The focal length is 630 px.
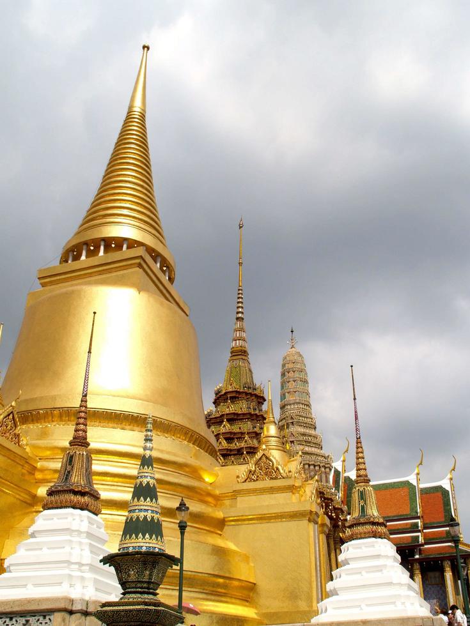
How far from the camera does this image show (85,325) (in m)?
12.6

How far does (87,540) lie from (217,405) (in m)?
21.1

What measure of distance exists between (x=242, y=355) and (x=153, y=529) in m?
25.5

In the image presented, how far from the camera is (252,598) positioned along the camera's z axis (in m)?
10.5

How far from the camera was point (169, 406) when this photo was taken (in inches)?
481

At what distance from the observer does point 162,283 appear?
14.8 m

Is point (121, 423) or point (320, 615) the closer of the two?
point (320, 615)

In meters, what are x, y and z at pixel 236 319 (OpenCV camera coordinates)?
(0.09, 0.33, 31.30)

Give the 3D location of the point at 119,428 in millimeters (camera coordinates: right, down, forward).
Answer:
(-2042, 2048, 11266)

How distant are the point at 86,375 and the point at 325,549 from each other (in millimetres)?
5580

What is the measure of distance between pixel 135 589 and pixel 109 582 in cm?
342

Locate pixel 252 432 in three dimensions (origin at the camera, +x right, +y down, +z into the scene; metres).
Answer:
(0.71, 4.89, 26.03)

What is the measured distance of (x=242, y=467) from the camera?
12367mm

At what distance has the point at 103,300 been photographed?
13094mm

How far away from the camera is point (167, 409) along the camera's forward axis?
1195 cm

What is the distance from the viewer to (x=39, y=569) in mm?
6734

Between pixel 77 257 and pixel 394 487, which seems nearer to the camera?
pixel 77 257

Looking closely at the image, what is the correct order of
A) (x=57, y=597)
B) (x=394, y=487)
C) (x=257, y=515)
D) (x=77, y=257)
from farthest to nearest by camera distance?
(x=394, y=487), (x=77, y=257), (x=257, y=515), (x=57, y=597)

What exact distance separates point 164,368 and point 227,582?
4432 mm

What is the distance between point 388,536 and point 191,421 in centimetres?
467

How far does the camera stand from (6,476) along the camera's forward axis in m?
9.47

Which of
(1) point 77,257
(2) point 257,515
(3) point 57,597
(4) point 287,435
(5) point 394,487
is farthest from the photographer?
(4) point 287,435

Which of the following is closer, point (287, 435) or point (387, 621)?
point (387, 621)
